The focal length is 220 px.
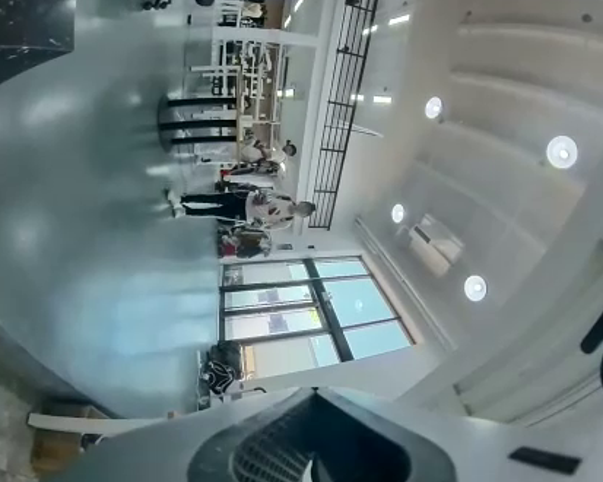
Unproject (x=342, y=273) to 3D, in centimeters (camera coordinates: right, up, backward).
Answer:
(120.6, -95.4, -637.0)

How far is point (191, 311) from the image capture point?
9.228 feet

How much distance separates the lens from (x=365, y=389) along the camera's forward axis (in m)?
3.287

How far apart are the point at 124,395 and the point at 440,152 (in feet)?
24.332

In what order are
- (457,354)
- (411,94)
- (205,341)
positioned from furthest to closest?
(411,94), (205,341), (457,354)

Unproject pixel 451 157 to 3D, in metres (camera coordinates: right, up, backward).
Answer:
(3.882, 2.346, -5.085)

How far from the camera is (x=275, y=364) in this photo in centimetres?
399.0

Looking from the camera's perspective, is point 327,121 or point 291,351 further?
point 327,121

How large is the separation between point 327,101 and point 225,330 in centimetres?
621.1

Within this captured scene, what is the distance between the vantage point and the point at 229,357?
11.165 feet

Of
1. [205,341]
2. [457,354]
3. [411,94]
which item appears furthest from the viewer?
[411,94]

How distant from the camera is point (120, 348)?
1.018 metres

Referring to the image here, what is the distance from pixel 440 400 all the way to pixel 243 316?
4.315m

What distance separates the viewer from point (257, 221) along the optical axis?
257.0cm

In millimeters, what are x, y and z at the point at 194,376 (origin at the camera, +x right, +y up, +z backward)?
(-1399, -1681, -2349)

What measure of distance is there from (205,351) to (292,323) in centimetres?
226.1

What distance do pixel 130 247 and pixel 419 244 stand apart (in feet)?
19.645

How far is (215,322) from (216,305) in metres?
0.487

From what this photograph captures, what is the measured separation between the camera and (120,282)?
1183mm

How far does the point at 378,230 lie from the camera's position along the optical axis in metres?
7.181

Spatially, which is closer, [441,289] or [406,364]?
[406,364]

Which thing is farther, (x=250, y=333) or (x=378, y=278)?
(x=378, y=278)

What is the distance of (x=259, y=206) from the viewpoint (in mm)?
2516
